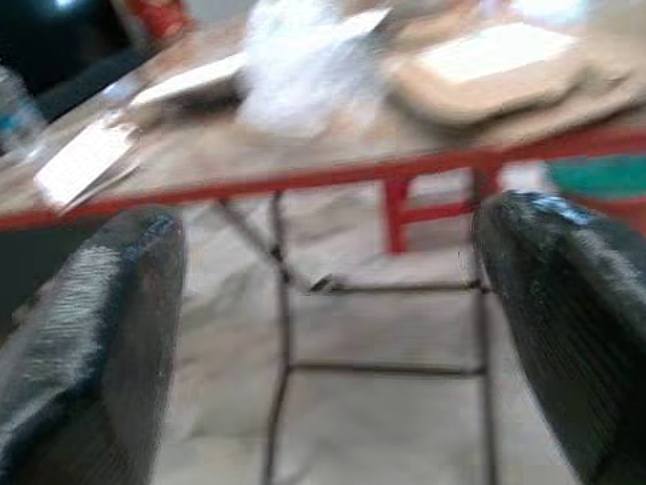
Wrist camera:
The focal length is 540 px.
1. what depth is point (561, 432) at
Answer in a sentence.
Measured from the camera, point (561, 432) is 7.5 cm away.
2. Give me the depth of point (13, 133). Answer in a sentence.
From the look of it, point (13, 133) is 73.0 cm from the camera.
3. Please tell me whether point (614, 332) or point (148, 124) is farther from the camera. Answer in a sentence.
Between point (614, 332) and point (148, 124), the object deeper in the scene is point (148, 124).
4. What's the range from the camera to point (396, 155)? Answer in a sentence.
The depth of point (396, 155) is 42.2 cm.
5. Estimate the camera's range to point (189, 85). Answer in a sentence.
Point (189, 85) appears at a camera distance of 60.5 cm.
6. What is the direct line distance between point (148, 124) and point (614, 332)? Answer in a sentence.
The estimated distance from point (614, 332) to point (148, 124) is 68.7 cm.
